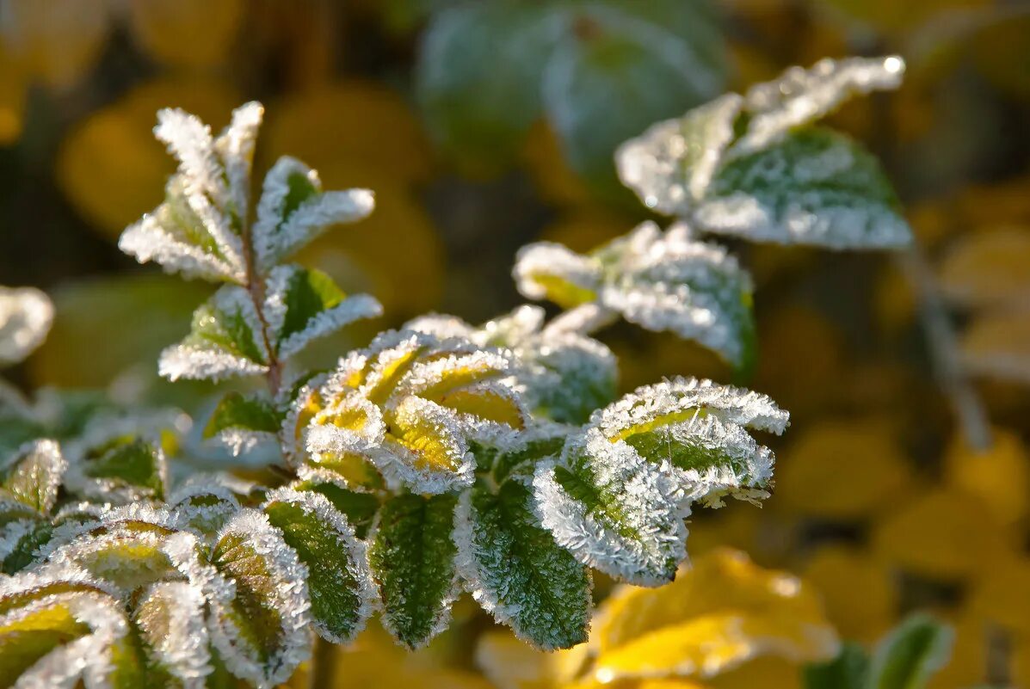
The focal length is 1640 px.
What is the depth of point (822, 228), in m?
0.19
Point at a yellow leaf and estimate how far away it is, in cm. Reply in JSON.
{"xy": [710, 622], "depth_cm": 19.1}
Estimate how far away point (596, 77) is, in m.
0.25
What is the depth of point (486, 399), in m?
0.16
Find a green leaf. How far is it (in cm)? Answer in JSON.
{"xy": [806, 194], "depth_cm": 19.1}
